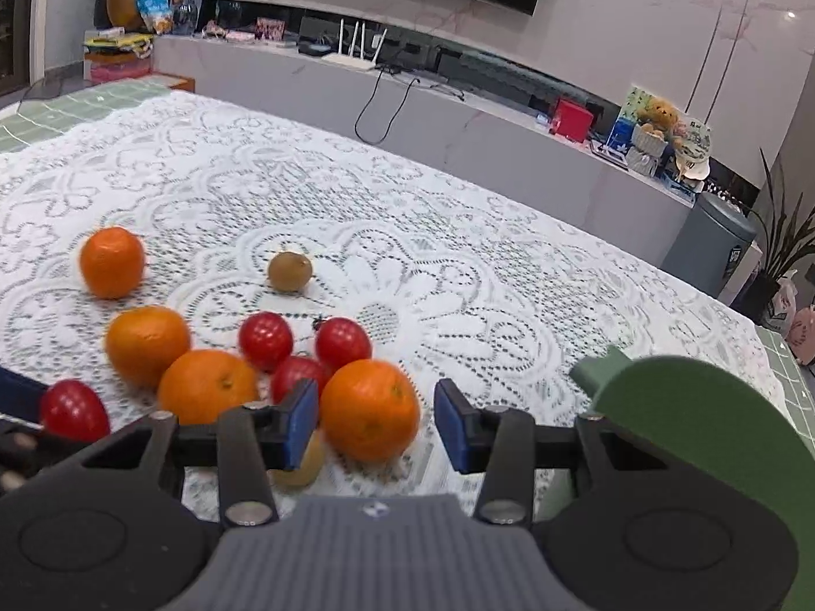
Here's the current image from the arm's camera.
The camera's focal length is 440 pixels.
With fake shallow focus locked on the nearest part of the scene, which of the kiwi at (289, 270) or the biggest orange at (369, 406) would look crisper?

the biggest orange

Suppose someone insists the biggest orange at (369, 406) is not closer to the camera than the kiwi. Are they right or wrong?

wrong

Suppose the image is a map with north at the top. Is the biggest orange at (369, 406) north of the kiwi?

no

